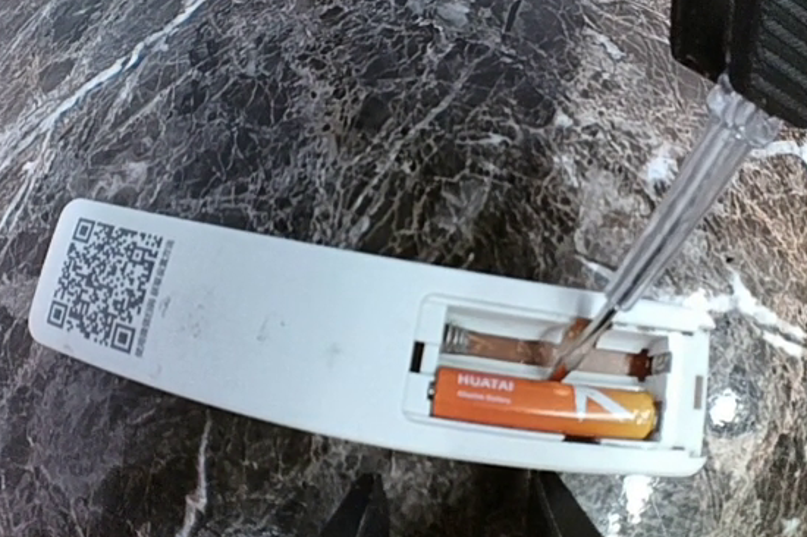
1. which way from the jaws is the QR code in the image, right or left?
left
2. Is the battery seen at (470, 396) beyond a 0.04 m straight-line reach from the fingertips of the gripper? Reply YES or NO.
NO
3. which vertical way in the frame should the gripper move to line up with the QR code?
up
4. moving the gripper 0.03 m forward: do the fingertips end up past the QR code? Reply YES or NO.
YES
